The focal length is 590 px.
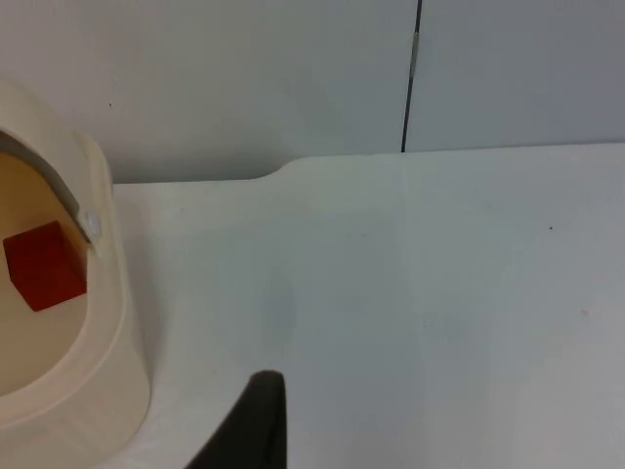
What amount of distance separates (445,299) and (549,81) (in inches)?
9.27

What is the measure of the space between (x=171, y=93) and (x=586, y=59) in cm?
38.6

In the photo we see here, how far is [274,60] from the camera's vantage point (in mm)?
542

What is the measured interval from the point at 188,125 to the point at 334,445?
0.344m

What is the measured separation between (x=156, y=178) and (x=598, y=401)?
0.481m

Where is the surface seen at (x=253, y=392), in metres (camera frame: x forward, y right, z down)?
(0.103, -0.010, 0.024)

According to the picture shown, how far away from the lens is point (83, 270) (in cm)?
53.2

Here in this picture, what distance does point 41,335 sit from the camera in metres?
0.513

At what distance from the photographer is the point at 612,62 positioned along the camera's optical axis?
0.554 metres

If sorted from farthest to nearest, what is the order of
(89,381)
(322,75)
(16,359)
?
(322,75)
(16,359)
(89,381)

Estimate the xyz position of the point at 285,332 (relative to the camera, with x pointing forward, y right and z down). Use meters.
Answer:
(0.507, -0.022, 0.069)

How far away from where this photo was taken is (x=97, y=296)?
1.219 feet

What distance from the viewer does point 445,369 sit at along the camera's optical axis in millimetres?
480

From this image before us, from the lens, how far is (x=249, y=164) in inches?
25.53

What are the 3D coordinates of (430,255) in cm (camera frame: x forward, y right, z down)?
(55.1, 11.0, 0.4)

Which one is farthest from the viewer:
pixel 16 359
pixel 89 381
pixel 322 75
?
pixel 322 75

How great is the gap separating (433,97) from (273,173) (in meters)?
0.177

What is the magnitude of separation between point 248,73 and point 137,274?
21.2cm

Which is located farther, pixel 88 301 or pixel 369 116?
pixel 369 116

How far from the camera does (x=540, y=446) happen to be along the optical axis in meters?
0.439

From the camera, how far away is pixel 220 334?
509 millimetres

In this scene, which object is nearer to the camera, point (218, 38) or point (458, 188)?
point (218, 38)

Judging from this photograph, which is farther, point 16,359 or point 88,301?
point 16,359
